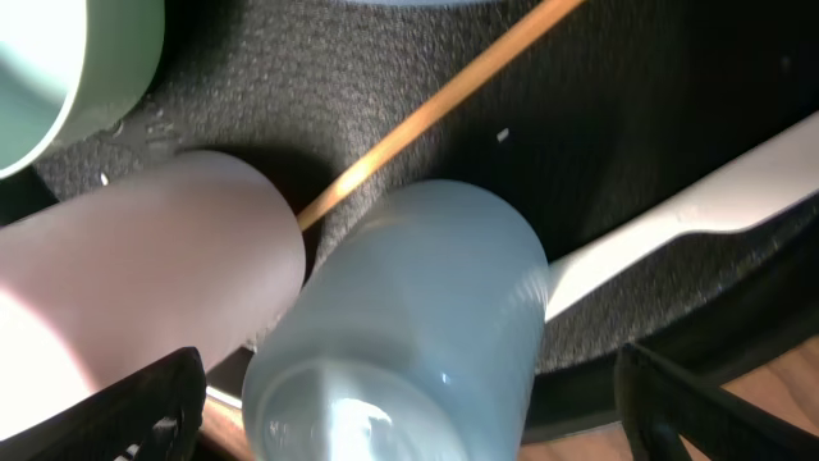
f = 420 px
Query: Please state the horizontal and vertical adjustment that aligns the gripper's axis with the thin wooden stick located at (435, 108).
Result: 0.010m right, 0.050m up
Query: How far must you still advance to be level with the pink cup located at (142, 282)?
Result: 0.016m
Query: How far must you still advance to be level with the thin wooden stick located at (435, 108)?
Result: 0.071m
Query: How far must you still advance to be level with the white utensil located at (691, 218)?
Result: 0.053m
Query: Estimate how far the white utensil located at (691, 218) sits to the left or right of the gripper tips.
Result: 0.094m right
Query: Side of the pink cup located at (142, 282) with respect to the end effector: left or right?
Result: left
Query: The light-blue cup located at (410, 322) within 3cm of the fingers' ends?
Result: yes
